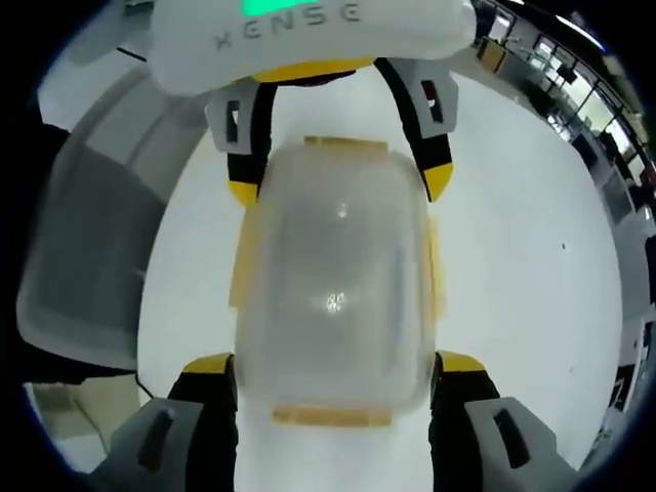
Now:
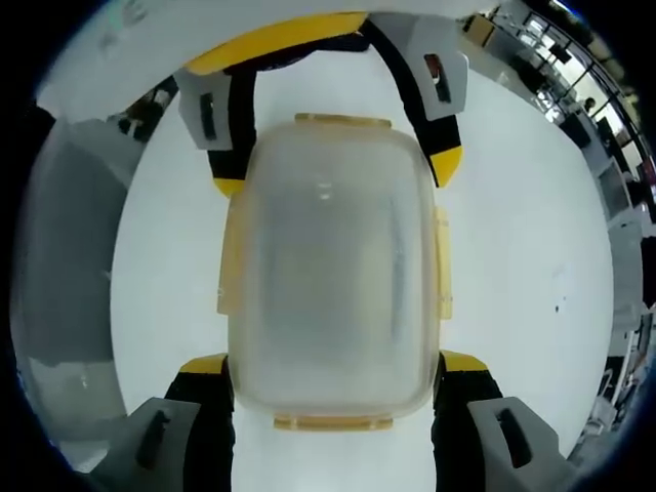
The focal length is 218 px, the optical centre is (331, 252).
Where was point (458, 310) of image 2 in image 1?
[483, 210]
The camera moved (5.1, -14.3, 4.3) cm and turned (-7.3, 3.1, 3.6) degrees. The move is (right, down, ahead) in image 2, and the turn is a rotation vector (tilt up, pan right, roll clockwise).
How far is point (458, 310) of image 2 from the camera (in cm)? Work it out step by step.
In image 1: (483, 210)
Lens distortion: too large to triangulate
Depth by eye: about 17.1 cm
